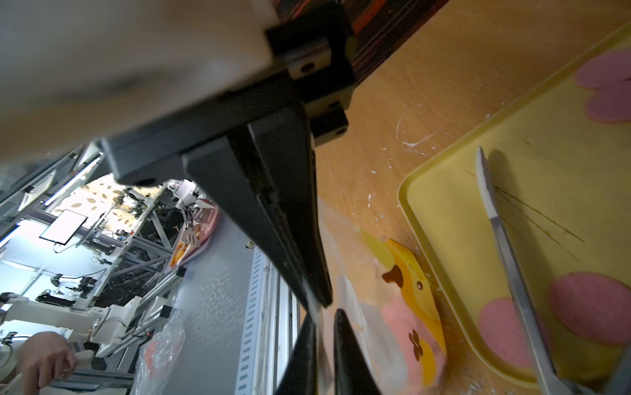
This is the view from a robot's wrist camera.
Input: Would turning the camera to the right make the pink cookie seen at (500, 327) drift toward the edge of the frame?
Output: No.
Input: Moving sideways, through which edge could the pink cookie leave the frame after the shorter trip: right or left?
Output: Right.
